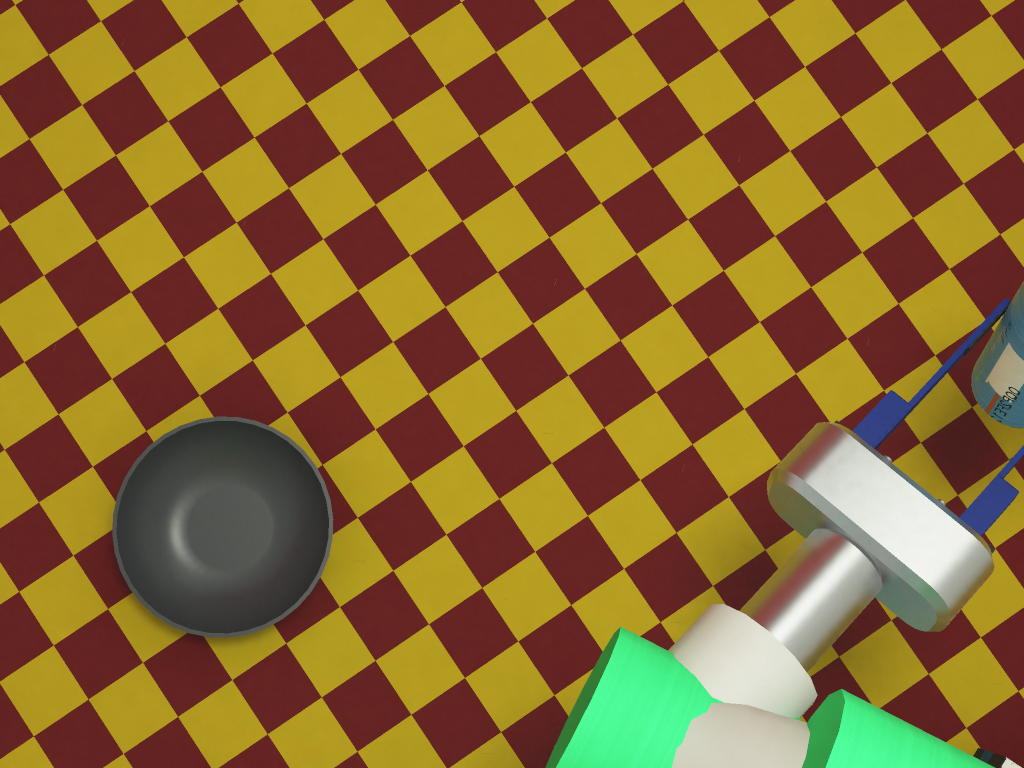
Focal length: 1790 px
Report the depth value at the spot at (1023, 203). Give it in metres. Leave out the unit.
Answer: 1.33
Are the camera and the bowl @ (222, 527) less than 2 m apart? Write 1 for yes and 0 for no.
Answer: 1
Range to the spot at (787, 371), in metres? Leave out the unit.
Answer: 1.32
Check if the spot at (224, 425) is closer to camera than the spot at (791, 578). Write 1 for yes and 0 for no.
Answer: 0
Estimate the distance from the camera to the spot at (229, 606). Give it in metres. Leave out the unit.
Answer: 1.28
